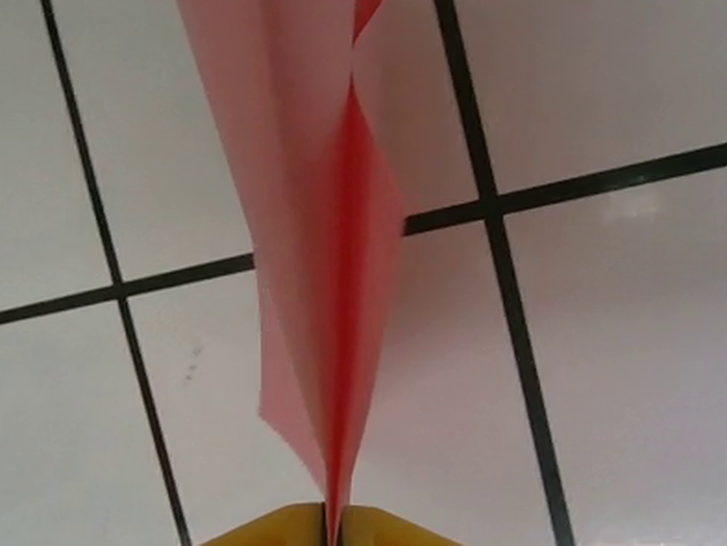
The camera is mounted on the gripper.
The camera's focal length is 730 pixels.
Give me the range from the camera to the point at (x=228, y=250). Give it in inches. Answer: 7 in
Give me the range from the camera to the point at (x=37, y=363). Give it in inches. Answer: 8 in
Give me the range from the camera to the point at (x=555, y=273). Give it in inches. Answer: 6 in
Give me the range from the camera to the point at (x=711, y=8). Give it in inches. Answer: 5 in
